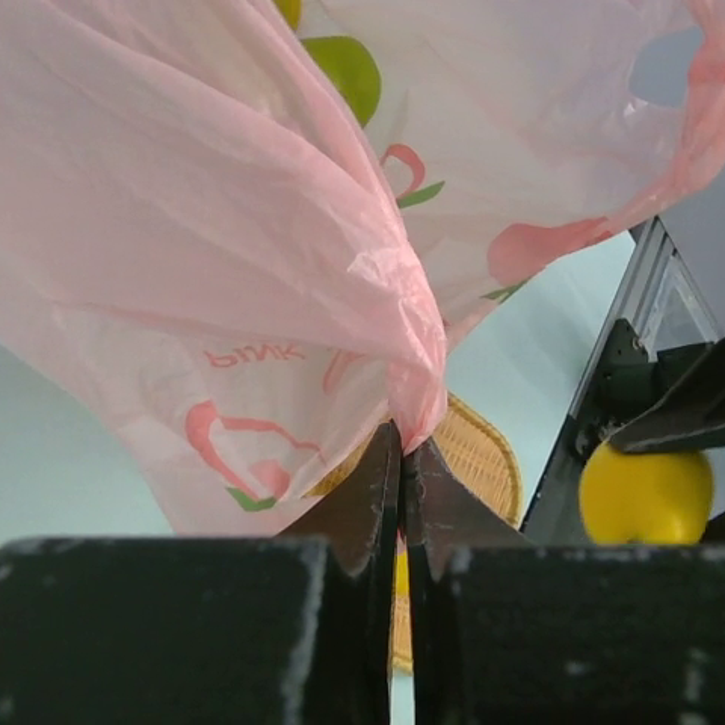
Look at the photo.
- How far is the woven tray at pixel 479,453 from where the fingertips are? Report lengths in cm. Leave out the unit.
= 35.0
